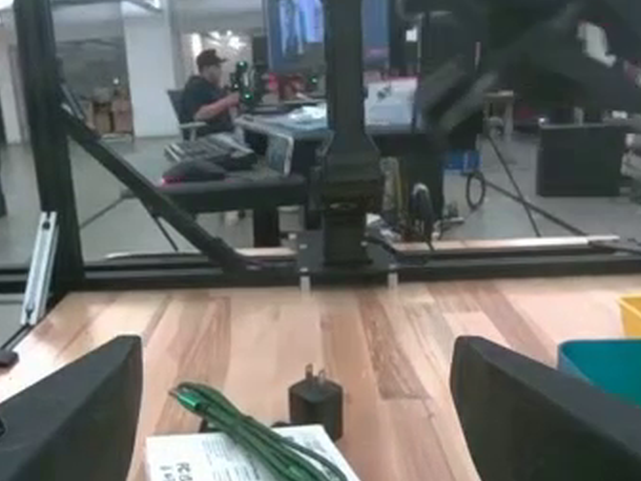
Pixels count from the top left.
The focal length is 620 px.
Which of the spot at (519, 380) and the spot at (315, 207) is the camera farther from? the spot at (315, 207)
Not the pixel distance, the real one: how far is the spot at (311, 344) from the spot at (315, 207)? 0.214 m
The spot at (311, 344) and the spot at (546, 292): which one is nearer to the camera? the spot at (311, 344)
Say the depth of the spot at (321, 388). 0.446 m
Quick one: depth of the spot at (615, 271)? 0.806 m
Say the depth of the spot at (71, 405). 0.072 m
